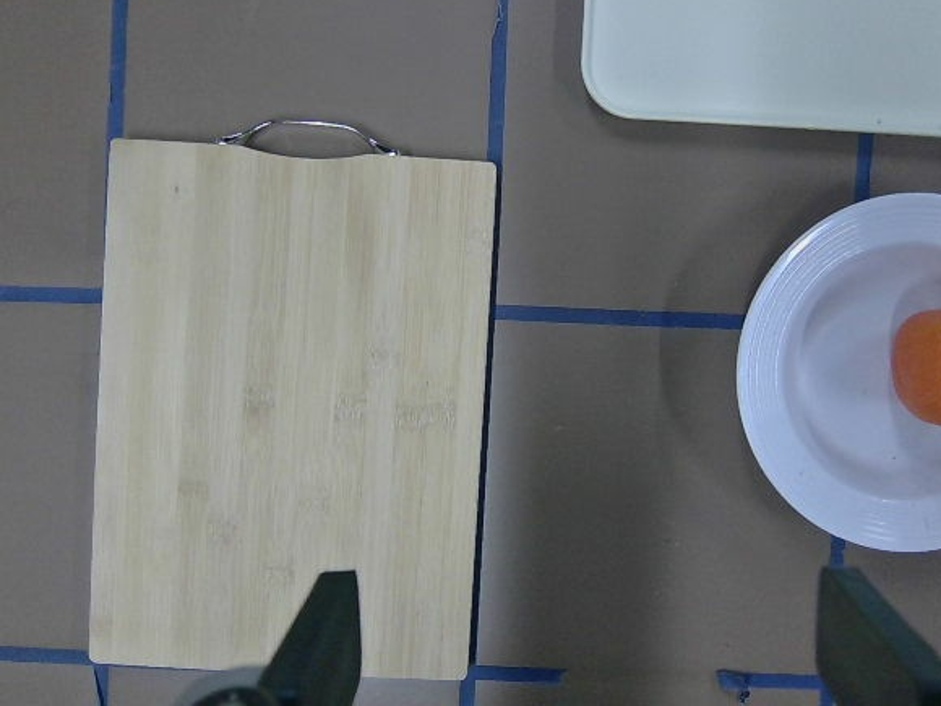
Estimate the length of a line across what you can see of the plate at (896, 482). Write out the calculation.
Real size ≈ 21.8 cm
Opposite edges: (887, 197), (887, 549)
Size in pixels = 549 - 197 = 352 px
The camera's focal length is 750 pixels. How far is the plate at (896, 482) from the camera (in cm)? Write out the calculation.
Depth = focal length × real size / size in pixels = 750 × 21.8 / 352 = 46.4 cm
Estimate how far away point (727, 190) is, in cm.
48.8
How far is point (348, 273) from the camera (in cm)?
46.8
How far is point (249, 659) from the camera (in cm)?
47.6
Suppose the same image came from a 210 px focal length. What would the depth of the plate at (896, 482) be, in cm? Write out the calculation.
Depth = focal length × real size / size in pixels = 210 × 21.8 / 352 = 13.0 cm
